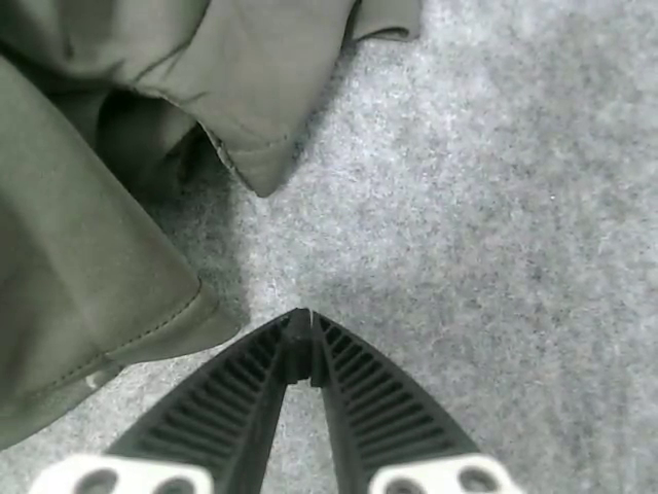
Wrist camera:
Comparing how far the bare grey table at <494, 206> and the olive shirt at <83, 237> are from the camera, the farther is the bare grey table.
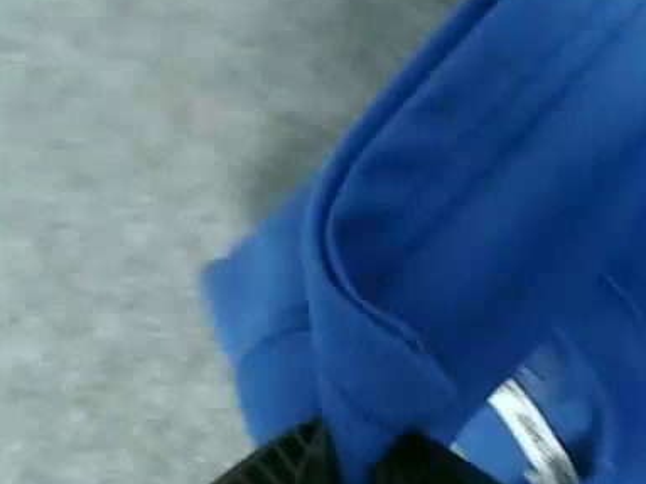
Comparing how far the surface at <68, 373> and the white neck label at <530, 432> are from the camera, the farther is the surface at <68, 373>.
